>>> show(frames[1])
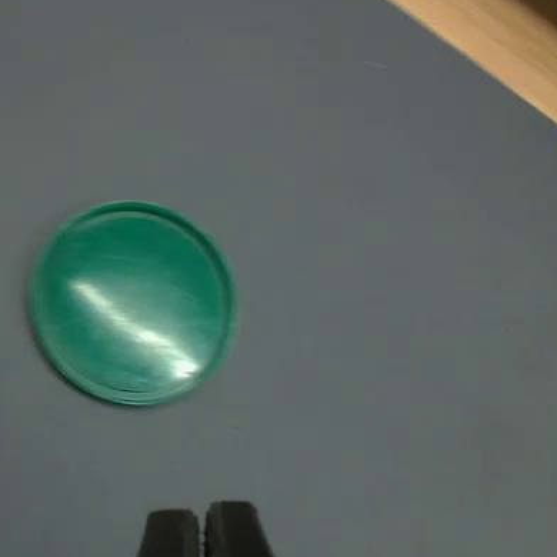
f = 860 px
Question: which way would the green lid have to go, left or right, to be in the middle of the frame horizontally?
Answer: Right

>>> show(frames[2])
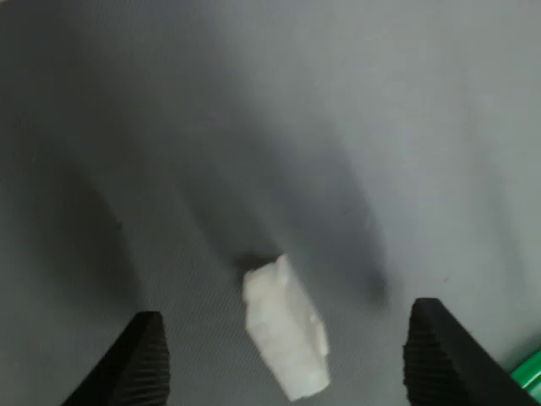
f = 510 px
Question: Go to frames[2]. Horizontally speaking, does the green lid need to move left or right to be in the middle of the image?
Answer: Left

